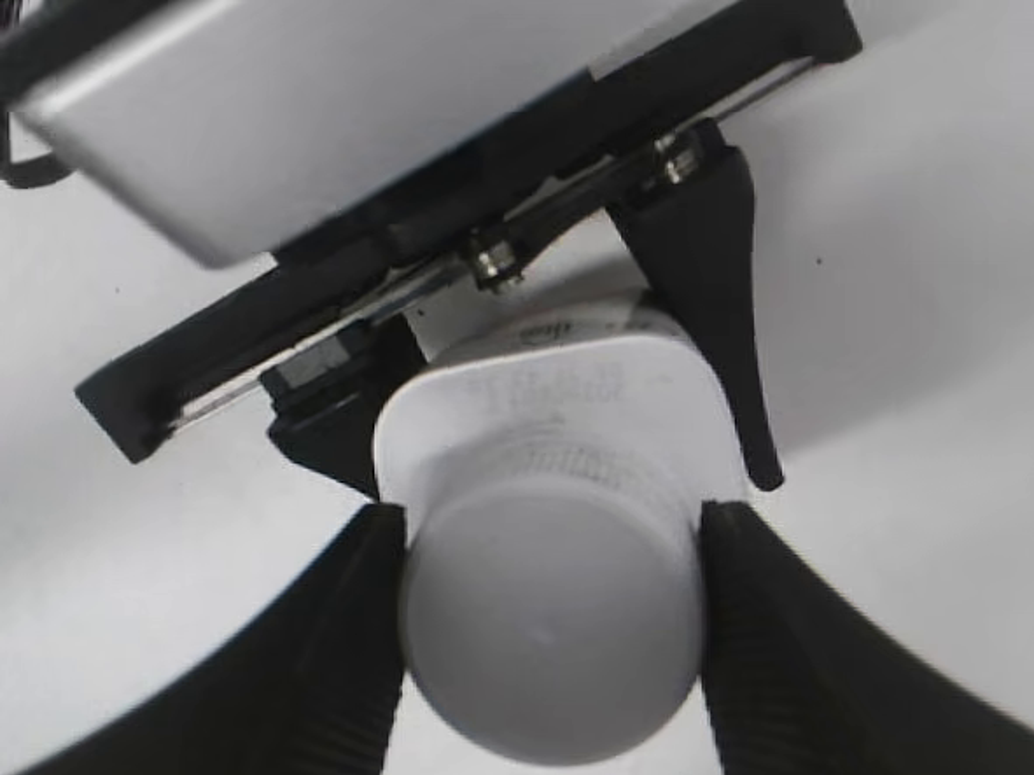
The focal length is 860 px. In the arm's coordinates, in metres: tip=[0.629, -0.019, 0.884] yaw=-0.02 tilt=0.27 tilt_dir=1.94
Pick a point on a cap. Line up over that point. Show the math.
Cap: pixel (551, 627)
Where the gripper would land: (555, 567)
Error right in the image ≈ 0.001 m
Error up in the image ≈ 0.001 m
Image right, in the arm's axes = (cos(yaw), sin(yaw)) = (cos(-0.02), sin(-0.02)) = (1.000, -0.020)
Image up, in the arm's axes = (-sin(yaw), cos(yaw)) = (0.020, 1.000)
Move = error right · image right + error up · image up = 0.001 · (1.000, -0.020) + 0.001 · (0.020, 1.000) = (0.001, 0.001) m
New position = tip + move = (0.629, -0.019) + (0.001, 0.001) = (0.630, -0.018) m
Distance to move = √(0.001² + 0.001²) = 0.001 m
Lined up before moving (within 0.02 m)? 0.001 < 0.02, so yes
